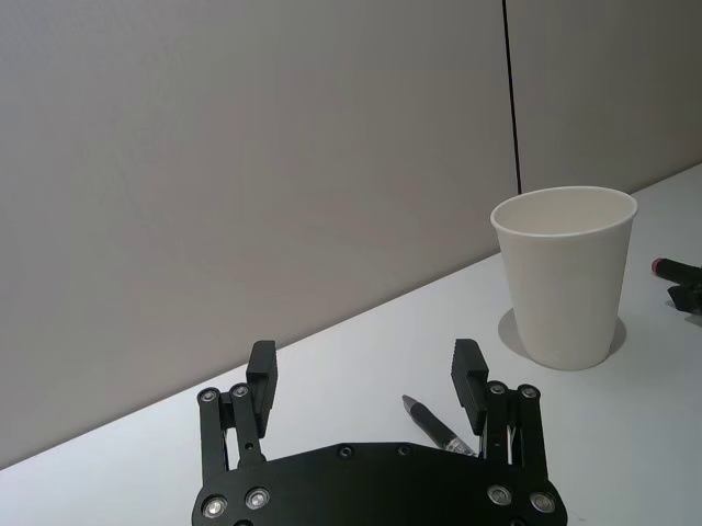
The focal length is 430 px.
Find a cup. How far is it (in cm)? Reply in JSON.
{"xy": [566, 275], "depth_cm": 26.6}
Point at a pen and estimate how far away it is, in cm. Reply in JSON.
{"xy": [438, 427], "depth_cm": 27.8}
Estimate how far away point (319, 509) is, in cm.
10.4
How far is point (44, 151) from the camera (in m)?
0.303
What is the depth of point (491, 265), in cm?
47.0
